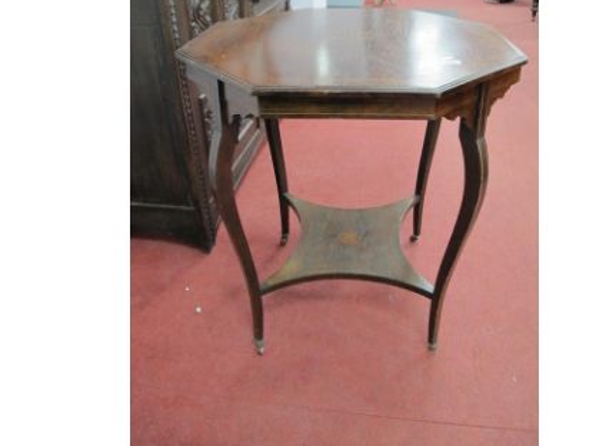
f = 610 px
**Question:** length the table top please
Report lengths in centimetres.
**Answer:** 71 cm

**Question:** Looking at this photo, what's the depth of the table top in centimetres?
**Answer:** 126 cm

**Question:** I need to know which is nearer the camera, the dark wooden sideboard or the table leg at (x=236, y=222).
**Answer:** the table leg

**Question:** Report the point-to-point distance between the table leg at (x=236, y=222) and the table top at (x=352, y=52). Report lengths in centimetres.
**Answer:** 46 cm

